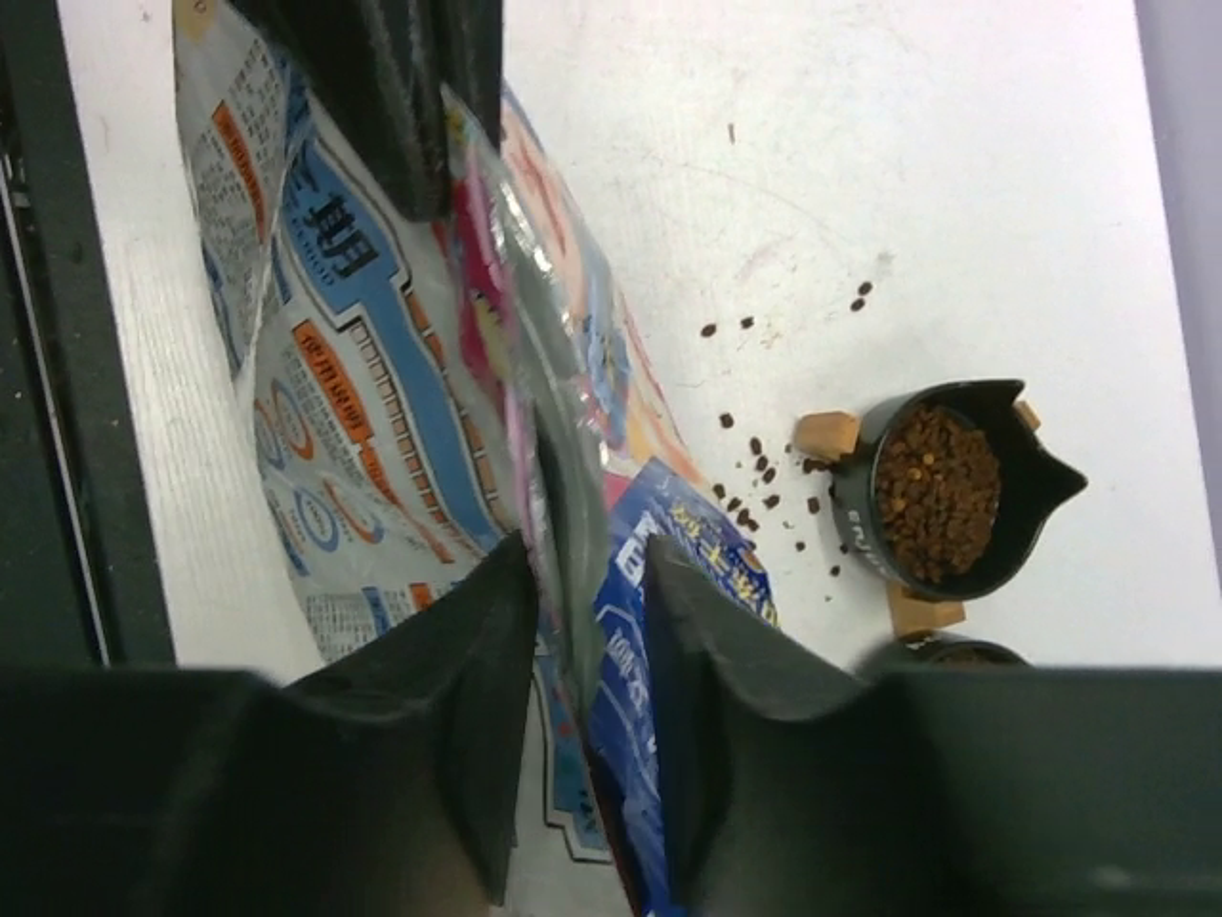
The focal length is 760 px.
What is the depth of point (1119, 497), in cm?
53.7
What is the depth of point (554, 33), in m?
0.425
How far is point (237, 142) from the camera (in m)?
0.210
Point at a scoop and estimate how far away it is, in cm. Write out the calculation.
Position in the image: (1037, 482)
Opposite edges: (855, 551), (1034, 434)
Span in the image = sqrt((1034 - 855)**2 + (551 - 434)**2) = 214 px
True span ~ 13.0 cm
Depth = focal length * true span / span in the image = 760 * 13.0 / 214 = 46.2 cm
